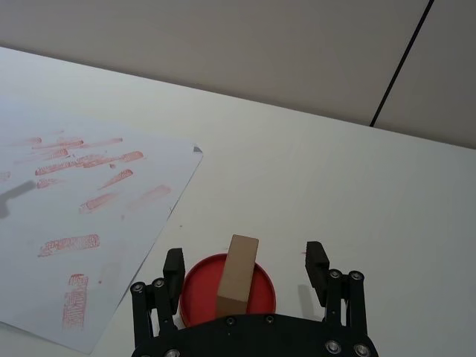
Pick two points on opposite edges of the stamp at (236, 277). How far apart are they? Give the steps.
Real size ≈ 1.9 cm
Opposite edges: (222, 275), (252, 280)
Size in pixels = √((252 − 222)² + (280 − 275)²) = 30 px
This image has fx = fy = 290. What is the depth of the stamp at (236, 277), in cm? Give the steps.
Distance = focal length × real size / size in pixels = 290 × 1.9 / 30 = 18.4 cm
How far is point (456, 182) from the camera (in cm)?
33.9
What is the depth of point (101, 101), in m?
0.368
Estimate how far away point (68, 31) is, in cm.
42.0
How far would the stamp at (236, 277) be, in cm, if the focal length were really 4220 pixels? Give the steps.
Distance = focal length × real size / size in pixels = 4220 × 1.9 / 30 = 267.3 cm
